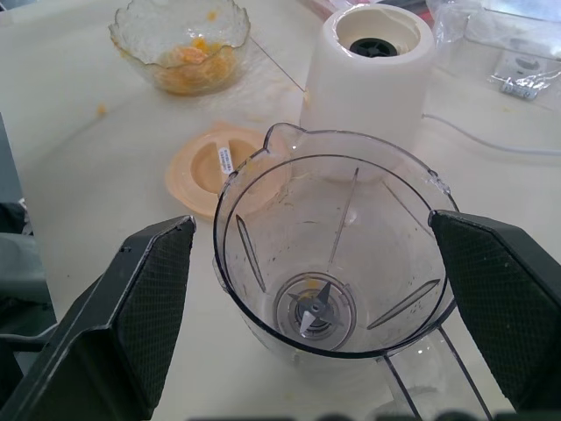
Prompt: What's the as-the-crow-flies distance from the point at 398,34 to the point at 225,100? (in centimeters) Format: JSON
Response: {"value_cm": 23.1}

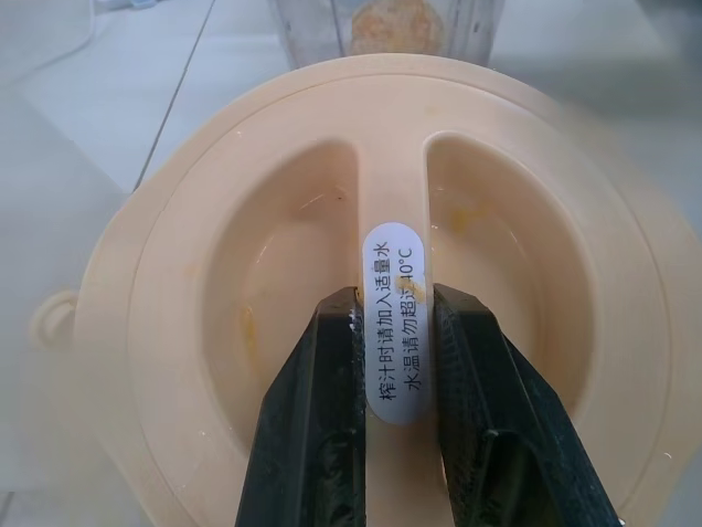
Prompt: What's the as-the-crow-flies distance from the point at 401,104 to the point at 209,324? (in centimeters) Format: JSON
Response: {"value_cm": 7.5}

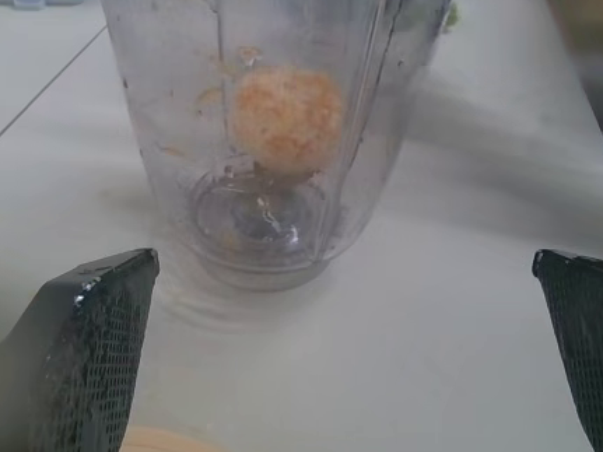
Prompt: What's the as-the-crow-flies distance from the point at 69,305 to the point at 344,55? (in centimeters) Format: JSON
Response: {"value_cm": 11.8}

